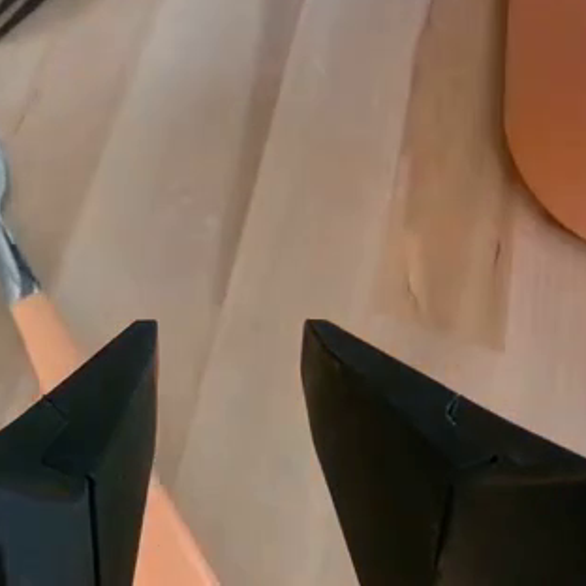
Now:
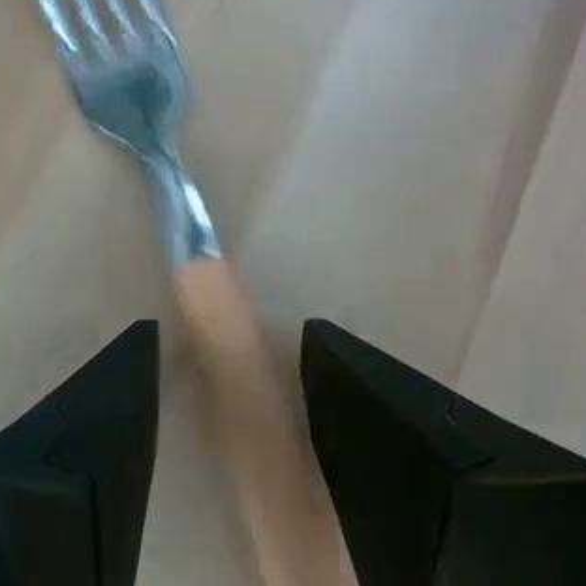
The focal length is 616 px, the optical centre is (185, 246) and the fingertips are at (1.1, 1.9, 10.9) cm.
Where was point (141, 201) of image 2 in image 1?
out of view
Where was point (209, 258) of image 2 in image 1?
[37, 296]
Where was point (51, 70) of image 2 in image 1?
out of view
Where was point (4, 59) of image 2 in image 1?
out of view
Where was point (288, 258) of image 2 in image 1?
[83, 303]
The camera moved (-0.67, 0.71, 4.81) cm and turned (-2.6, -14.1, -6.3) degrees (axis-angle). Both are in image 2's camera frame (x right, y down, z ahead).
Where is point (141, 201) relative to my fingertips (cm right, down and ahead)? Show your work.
In image 1: out of view, so can't triangulate
Estimated depth ≈ 12.2 cm
Right of the camera = (x - centre x) * depth / focal length = (141 - 185) * 12.2 / 616 = -0.9 cm
Down from the camera = (y - centre y) * depth / focal length = (201 - 246) * 12.2 / 616 = -0.9 cm
From the fingertips = (right, down, depth) - fingertips = (-0.9, -0.9, 12.2) - (1.1, 1.9, 10.9) = (-2.0, -2.8, 1.3) cm
Between the fingers? no
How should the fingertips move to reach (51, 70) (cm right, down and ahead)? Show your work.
In image 1: out of view, so can't triangulate
Estimated depth ≈ 13.1 cm
Right of the camera = (x - centre x) * depth / focal length = (51 - 185) * 13.1 / 616 = -2.8 cm
Down from the camera = (y - centre y) * depth / focal length = (70 - 246) * 13.1 / 616 = -3.7 cm
From the fingertips = (right, down, depth) - fingertips = (-2.8, -3.7, 13.1) - (1.1, 1.9, 10.9) = (-3.9, -5.6, 2.2) cm
Between the fingers? no
